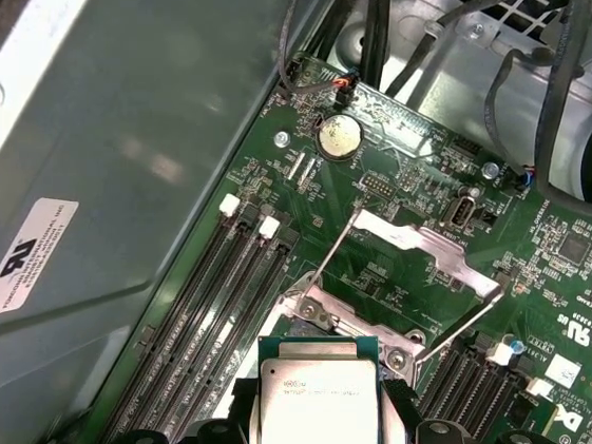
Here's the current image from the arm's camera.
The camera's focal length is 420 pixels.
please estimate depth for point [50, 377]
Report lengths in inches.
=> Around 5.8 inches.
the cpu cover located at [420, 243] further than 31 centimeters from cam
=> No
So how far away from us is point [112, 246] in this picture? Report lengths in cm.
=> Roughly 13.3 centimeters.
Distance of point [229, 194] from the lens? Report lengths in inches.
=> 7.4 inches or so.
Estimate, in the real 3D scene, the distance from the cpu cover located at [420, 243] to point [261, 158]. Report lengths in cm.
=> ~8.9 centimeters
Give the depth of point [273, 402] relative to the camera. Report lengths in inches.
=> 5.9 inches from the camera.
